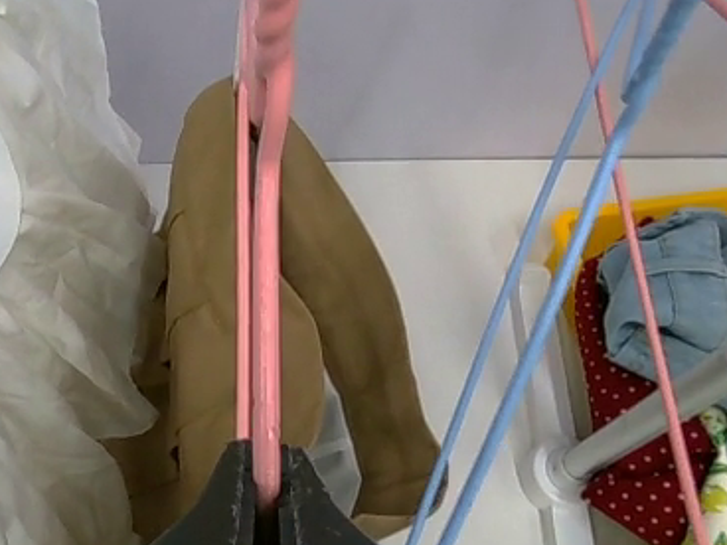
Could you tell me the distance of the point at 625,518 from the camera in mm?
536

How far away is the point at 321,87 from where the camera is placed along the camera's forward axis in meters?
0.65

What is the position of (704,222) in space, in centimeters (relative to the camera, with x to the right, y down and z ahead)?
(24.9, -3.5, 59.9)

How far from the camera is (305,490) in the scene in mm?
108

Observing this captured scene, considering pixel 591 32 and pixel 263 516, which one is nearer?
pixel 263 516

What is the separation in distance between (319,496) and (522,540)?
532mm

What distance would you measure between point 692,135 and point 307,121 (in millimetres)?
376

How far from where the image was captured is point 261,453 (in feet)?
0.41

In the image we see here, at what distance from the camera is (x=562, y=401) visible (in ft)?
2.09

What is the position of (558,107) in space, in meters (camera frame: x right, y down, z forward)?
(0.169, -0.143, 0.716)

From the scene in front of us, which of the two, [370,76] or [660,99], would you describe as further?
[660,99]

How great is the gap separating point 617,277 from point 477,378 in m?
0.13

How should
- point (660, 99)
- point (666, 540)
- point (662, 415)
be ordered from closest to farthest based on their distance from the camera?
1. point (662, 415)
2. point (666, 540)
3. point (660, 99)

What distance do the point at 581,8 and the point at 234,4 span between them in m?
0.25

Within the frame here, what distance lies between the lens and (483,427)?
2.074 ft

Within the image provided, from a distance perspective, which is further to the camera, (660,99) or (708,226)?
(660,99)

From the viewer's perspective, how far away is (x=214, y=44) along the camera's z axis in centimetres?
58.8

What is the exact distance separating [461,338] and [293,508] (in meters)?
0.58

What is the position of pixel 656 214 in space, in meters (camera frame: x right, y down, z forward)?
(0.251, -0.048, 0.699)

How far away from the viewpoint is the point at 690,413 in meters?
0.45

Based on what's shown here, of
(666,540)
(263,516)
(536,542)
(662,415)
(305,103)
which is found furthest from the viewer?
(305,103)

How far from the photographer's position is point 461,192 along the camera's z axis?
744 mm

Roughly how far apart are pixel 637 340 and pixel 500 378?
134mm
